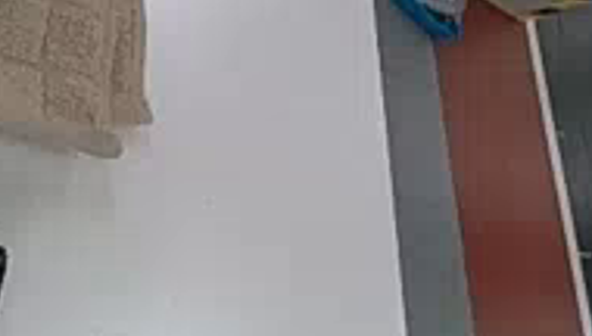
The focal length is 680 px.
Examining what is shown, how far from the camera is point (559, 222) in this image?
2848 millimetres

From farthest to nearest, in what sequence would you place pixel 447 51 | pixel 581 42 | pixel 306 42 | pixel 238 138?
1. pixel 581 42
2. pixel 447 51
3. pixel 306 42
4. pixel 238 138

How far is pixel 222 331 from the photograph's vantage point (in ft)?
1.104

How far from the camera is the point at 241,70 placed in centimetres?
38.4

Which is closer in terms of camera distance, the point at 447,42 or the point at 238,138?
the point at 238,138

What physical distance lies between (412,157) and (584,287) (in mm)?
1267

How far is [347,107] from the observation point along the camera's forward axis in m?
0.448

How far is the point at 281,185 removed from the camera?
1.275ft

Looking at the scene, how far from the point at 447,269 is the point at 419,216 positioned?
0.629 ft

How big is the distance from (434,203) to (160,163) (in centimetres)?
186.8

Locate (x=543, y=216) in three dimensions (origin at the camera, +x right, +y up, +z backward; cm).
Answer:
(97.2, -18.3, -275.0)

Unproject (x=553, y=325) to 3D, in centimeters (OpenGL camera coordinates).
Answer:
(93.7, -56.9, -259.6)

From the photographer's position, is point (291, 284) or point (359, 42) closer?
point (291, 284)

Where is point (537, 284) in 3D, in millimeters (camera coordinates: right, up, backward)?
(875, -418, -2565)

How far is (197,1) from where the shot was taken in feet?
1.214

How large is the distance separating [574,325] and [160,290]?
2.732 meters

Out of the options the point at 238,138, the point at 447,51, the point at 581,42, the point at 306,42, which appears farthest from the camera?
the point at 581,42

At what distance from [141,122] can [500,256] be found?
7.363ft

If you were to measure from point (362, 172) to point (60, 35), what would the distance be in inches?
8.80

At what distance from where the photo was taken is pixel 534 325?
2480 mm

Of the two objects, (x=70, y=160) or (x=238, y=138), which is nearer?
(x=70, y=160)

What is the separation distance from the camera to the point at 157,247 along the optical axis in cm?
31.8

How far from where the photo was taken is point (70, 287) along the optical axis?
0.281 m
